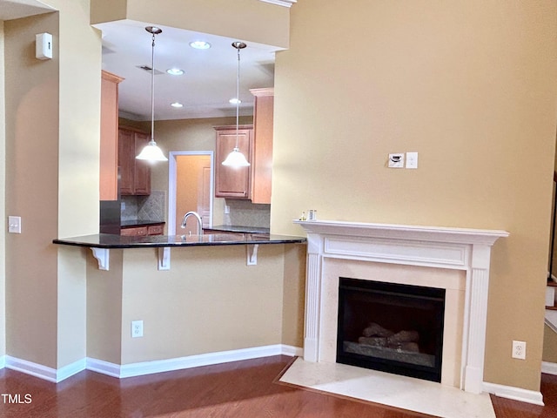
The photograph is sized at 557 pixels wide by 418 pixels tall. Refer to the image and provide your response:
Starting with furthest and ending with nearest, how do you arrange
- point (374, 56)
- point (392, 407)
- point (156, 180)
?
1. point (156, 180)
2. point (374, 56)
3. point (392, 407)

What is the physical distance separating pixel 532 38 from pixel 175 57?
2.78m

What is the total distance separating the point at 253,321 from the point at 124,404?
1120 mm

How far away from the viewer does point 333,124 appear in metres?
2.96

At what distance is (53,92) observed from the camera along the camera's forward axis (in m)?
2.55

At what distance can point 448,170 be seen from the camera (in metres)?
2.67

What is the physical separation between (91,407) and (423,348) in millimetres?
2370

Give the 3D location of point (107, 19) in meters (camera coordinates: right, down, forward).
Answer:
(-1.24, -1.38, 2.64)

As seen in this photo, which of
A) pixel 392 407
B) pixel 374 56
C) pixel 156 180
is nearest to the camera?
pixel 392 407

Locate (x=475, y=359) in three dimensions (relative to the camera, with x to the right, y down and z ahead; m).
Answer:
(1.40, 1.07, 2.58)

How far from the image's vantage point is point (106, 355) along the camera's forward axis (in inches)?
108

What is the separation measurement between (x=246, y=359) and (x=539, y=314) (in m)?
2.19

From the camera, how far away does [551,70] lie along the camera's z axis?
2441 mm

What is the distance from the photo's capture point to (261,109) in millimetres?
3746

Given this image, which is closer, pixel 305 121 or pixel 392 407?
pixel 392 407

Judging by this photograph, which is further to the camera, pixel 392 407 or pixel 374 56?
pixel 374 56

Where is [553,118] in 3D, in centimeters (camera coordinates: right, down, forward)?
(185, -61, 244)

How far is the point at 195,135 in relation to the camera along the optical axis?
5.77m

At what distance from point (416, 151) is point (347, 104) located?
66cm

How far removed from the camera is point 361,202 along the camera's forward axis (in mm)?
2906

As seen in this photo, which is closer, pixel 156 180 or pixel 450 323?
pixel 450 323

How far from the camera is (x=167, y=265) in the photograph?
9.11 feet

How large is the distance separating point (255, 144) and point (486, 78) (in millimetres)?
2129
